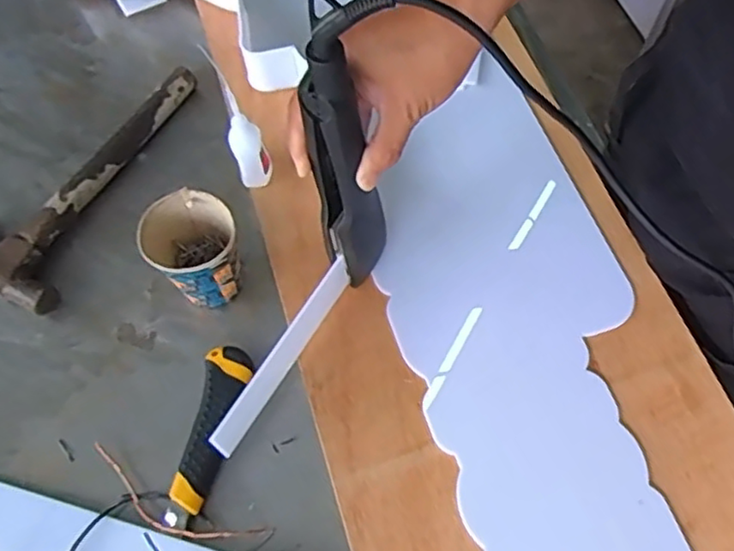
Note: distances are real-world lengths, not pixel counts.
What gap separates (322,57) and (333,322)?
0.28m

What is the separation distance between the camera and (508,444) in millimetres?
529

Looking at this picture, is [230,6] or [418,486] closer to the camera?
[418,486]

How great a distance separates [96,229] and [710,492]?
59.7 centimetres

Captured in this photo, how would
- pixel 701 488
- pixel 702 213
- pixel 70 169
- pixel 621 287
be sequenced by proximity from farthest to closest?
pixel 70 169, pixel 621 287, pixel 701 488, pixel 702 213

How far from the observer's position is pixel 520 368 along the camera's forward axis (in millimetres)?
559

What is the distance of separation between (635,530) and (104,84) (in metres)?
0.70

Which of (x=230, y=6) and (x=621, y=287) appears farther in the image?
(x=230, y=6)

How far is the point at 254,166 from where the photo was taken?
62.9 centimetres

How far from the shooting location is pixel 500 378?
55.6 centimetres

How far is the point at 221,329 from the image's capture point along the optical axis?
23.85 inches

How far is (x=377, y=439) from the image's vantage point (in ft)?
1.77

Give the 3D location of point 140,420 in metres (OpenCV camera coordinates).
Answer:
(-0.194, 0.124, 0.573)

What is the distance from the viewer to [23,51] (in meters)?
0.78

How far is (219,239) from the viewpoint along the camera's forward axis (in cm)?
61.2

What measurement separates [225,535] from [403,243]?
28.8 cm

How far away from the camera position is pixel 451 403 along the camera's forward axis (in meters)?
0.55

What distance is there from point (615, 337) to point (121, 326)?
446mm

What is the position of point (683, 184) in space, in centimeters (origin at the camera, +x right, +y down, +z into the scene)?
(23.5, -6.7, 47.1)

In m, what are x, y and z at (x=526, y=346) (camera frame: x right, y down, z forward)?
(0.141, 0.062, 0.569)

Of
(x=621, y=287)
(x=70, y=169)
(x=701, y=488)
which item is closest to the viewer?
(x=701, y=488)

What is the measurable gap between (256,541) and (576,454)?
0.27 metres

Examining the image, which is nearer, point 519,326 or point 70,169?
point 519,326
